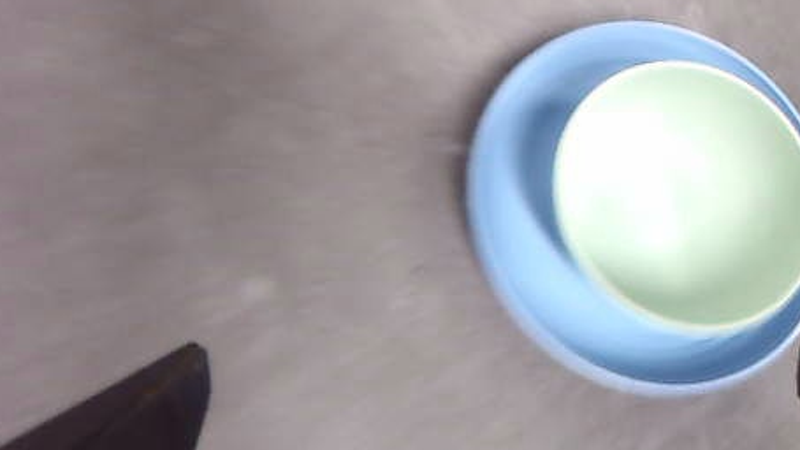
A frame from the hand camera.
Prompt: Relative to where the green bowl at pixel [688, 195] is in the frame, is the blue plate at pixel [582, 327] up or down? Answer in JSON.
Response: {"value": "down"}

Prompt: Is the green bowl at pixel [688, 195] narrower than 7 in or not? Answer in JSON.
Response: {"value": true}

Prompt: For horizontal centring in the photo, must the green bowl at pixel [688, 195] travel left or right? Answer in JSON.
Response: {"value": "left"}

